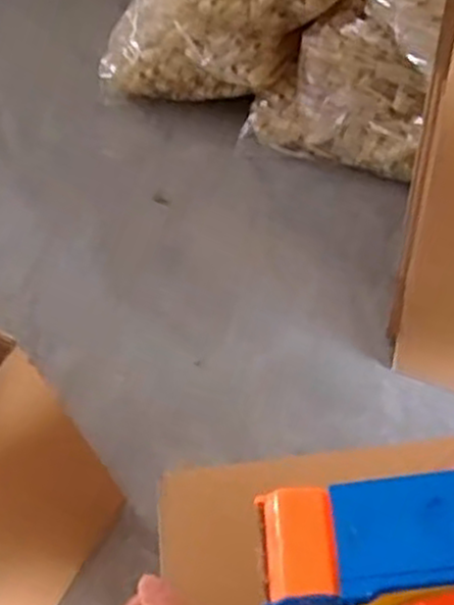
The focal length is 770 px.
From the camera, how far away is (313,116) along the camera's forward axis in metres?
1.097

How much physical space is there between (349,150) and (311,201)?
0.088 meters

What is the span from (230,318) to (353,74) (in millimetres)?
355

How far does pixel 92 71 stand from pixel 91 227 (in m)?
0.348

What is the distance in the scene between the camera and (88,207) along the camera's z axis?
118.6 centimetres

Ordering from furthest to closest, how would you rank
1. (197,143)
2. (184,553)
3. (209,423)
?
(197,143), (209,423), (184,553)

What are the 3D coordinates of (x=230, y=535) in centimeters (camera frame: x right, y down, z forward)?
(0.2, 15.2, 49.6)

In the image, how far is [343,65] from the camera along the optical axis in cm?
102.1

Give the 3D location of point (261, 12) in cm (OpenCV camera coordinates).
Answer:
(4.5, -37.7, 103.0)

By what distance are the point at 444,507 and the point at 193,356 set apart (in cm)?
65.9

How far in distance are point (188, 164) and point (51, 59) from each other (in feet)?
1.382

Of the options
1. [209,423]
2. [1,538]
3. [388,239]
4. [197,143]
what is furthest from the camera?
[197,143]

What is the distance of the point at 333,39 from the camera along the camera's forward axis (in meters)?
1.002

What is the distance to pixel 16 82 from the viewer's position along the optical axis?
142.7 centimetres

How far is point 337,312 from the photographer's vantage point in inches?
39.76

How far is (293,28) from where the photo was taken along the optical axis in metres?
1.064

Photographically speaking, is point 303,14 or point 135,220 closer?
point 303,14

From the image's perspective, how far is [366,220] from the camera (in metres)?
1.094

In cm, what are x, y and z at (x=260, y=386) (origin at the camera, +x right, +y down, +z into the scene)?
(4.3, 10.7, 97.9)

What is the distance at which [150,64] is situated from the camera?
1186 mm

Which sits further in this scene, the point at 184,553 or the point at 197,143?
the point at 197,143

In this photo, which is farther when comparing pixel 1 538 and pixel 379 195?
pixel 379 195

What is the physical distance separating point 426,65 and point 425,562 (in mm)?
654
